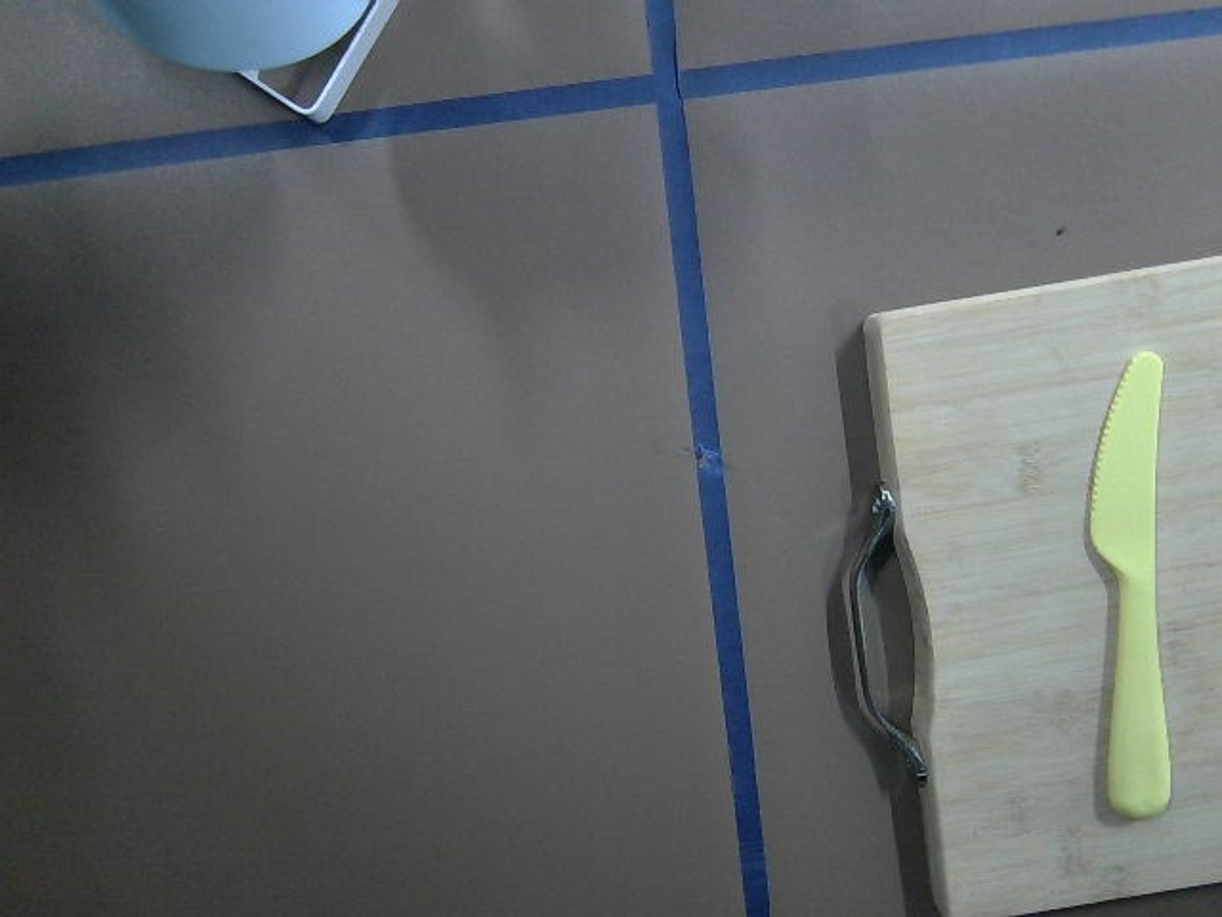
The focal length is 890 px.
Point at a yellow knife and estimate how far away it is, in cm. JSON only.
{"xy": [1127, 463], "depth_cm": 31.2}
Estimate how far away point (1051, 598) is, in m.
0.318
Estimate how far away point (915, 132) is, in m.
0.315
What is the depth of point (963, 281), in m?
0.320
